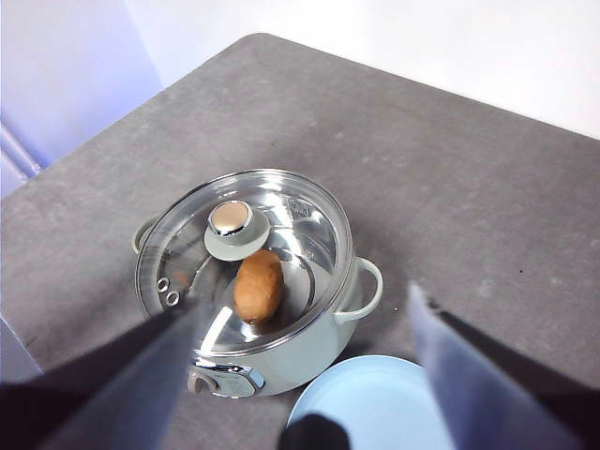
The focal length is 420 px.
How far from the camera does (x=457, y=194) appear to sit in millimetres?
638

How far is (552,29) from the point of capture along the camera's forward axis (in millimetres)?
608

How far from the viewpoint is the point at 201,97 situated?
89.3 centimetres

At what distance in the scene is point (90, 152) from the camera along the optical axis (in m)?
0.826

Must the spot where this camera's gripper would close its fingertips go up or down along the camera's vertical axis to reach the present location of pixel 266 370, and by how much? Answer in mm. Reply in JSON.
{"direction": "down", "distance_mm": 121}

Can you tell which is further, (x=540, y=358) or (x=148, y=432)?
(x=540, y=358)

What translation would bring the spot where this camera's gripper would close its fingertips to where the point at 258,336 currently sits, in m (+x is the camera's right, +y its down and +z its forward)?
(-0.057, 0.106, 0.361)

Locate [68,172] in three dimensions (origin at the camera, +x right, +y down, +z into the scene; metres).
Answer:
(-0.448, -0.095, 0.798)

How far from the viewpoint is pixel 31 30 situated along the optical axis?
1.253 metres

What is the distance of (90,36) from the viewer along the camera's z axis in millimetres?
1377

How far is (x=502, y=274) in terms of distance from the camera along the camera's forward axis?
21.58 inches

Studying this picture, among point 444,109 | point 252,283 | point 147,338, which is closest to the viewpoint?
point 147,338

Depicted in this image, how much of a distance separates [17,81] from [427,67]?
1.233m

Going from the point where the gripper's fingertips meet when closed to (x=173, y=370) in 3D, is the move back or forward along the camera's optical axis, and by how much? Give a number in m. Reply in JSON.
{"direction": "back", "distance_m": 0.025}

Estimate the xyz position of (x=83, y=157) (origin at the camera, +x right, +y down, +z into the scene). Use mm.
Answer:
(-430, -127, 818)

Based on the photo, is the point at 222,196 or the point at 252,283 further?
the point at 222,196

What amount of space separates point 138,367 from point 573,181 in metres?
0.687

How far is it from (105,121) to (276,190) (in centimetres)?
129.1

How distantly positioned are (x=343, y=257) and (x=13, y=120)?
54.17 inches

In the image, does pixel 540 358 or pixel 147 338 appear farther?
pixel 540 358

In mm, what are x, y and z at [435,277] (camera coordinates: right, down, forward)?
(170, 71, 561)

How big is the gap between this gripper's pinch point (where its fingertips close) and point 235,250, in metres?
0.302

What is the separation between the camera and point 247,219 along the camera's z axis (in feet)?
1.381

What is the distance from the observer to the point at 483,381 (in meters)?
0.091

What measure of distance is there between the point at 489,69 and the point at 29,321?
817mm

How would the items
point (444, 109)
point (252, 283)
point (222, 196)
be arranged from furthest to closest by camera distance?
point (444, 109) → point (222, 196) → point (252, 283)

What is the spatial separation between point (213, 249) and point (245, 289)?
0.066 metres
